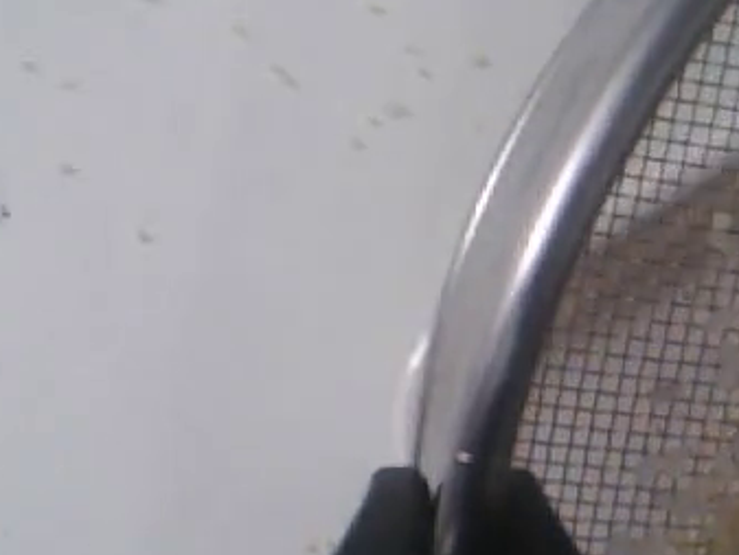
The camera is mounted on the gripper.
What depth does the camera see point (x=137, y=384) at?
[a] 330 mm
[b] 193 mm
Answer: [b]
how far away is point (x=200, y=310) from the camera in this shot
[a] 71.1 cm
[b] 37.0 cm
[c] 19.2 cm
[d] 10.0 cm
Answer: [c]
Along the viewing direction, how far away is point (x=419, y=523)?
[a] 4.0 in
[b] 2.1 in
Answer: [a]
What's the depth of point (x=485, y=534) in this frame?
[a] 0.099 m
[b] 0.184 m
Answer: [a]
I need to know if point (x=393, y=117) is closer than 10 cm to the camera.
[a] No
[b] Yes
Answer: [a]
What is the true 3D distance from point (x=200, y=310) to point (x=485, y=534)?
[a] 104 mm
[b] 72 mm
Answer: [a]
